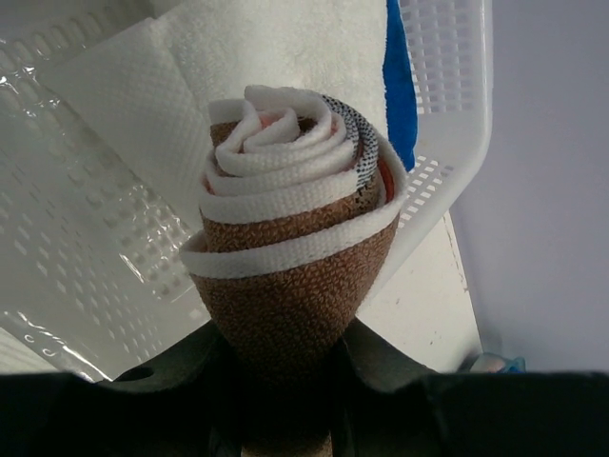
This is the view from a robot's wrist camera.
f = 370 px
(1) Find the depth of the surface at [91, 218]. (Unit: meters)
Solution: 0.223 meters
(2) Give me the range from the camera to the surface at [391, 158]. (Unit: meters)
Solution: 0.100 meters
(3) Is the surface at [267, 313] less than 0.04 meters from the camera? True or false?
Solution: false
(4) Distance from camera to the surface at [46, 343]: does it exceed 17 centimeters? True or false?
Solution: true
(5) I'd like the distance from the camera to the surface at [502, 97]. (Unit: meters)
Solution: 0.382 meters
